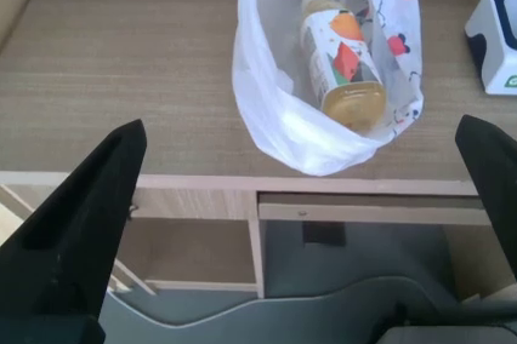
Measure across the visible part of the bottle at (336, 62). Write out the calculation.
Real span ≈ 6.2 cm
Endpoints: (310, 73), (368, 50)
Span in the image = √((368 − 310)² + (73 − 50)²) = 62 px
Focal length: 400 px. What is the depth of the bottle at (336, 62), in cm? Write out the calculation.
Depth = focal length × real span / span in the image = 400 × 6.2 / 62 = 40.0 cm
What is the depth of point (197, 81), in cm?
46.9
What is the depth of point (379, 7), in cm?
44.6
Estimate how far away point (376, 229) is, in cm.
112.4
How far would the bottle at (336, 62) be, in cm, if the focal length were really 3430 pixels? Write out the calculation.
Depth = focal length × real span / span in the image = 3430 × 6.2 / 62 = 343.0 cm
